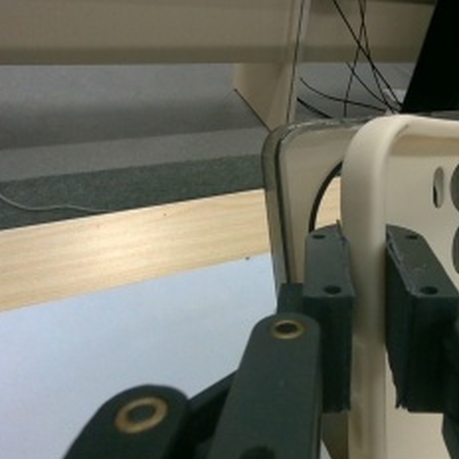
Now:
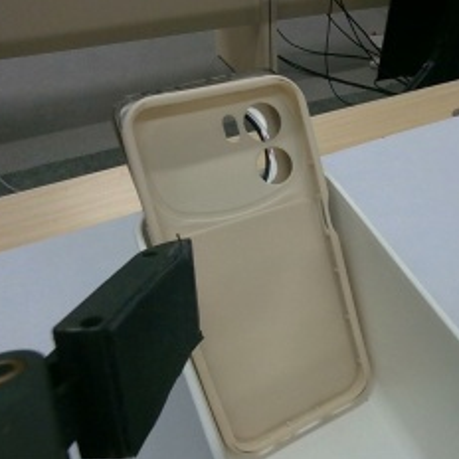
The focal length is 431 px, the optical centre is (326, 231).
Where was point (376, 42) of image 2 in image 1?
[397, 95]
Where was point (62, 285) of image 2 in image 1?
[94, 367]
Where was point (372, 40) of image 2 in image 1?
[393, 93]
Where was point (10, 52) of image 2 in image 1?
[28, 59]
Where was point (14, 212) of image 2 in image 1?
[32, 250]
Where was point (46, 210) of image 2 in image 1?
[71, 252]
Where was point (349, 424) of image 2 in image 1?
out of view
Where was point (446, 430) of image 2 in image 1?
out of view
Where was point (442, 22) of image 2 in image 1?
out of view
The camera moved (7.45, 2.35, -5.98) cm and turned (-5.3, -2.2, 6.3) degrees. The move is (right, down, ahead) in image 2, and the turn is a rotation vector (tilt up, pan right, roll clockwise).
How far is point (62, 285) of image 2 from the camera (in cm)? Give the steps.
In image 1: (94, 367)
Lens distortion: small
Corrected for the turn = (94, 367) rotated by (5.3, 2.2, -6.3) degrees = (134, 345)
Shift in x = 134 − 62 = 72 px
Pixels from centre = 134 − 326 = -192 px
Depth = (focal length × move right − pixels from centre × move ahead) / shift = (431 × 7.45 − (-192) × (-5.98)) / 72 = (3210.95 − 1148.16) / 72 = 2062.79 / 72 = 28.6 cm
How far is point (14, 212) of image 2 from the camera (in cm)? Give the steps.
In image 1: (32, 250)
Lens distortion: small
Corrected for the turn = (32, 250) rotated by (5.3, 2.2, -6.3) degrees = (58, 241)
Shift in x = 58 − 14 = 44 px
Pixels from centre = 58 − 326 = -268 px
Depth = (focal length × move right − pixels from centre × move ahead) / shift = (431 × 7.45 − (-268) × (-5.98)) / 44 = (3210.95 − 1602.64) / 44 = 1608.31 / 44 = 36.6 cm
